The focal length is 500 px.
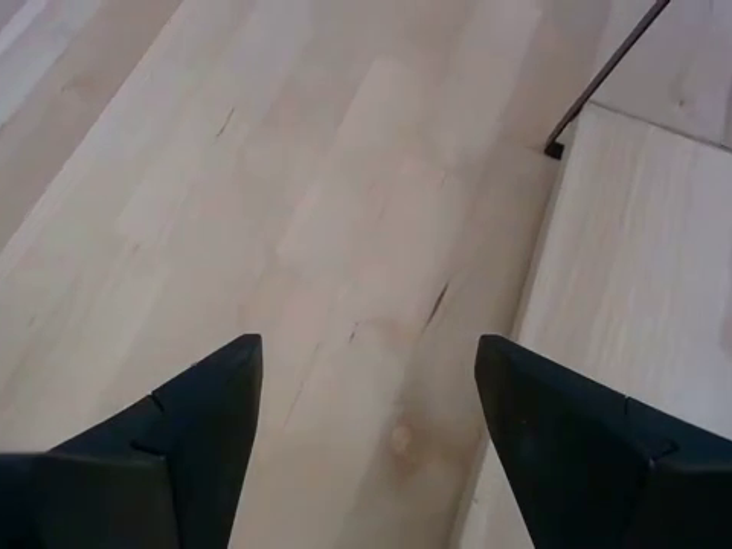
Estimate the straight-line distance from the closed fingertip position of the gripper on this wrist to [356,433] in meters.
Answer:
0.16

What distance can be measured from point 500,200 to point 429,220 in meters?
0.05

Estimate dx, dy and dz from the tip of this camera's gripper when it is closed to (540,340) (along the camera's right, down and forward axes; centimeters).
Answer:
(8.3, 1.2, 13.4)

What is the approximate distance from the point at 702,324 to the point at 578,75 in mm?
195

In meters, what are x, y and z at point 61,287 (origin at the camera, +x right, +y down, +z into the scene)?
(-0.172, 0.007, 0.263)

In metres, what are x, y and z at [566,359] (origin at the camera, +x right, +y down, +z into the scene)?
(0.095, 0.040, 0.242)

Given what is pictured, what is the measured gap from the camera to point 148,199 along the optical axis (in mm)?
287

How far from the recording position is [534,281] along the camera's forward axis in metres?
0.26

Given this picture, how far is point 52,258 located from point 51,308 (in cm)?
3.0

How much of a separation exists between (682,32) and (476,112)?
0.18 m

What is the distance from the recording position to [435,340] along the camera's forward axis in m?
0.28

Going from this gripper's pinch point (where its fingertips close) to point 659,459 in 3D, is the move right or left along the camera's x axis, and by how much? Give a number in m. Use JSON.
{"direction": "right", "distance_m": 0.034}

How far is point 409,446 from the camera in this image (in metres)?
0.26

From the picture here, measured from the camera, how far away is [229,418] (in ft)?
0.27

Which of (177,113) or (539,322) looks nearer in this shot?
(539,322)

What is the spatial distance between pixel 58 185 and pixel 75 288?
0.07m

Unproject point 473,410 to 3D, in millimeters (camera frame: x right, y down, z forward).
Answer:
(58, 74, 273)

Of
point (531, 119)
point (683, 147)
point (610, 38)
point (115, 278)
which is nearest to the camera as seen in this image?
point (115, 278)

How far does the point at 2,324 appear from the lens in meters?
0.25

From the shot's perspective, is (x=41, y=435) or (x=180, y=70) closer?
(x=41, y=435)

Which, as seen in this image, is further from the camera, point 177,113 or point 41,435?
point 177,113

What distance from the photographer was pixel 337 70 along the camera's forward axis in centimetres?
33.6

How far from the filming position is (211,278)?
0.28m

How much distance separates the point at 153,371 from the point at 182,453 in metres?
0.21

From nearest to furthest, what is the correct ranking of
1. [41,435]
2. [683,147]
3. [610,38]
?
[41,435]
[683,147]
[610,38]

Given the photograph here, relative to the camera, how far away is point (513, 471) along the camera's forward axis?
0.09 m

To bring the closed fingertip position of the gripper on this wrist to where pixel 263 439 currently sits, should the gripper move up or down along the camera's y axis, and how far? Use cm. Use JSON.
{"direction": "down", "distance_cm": 6.6}
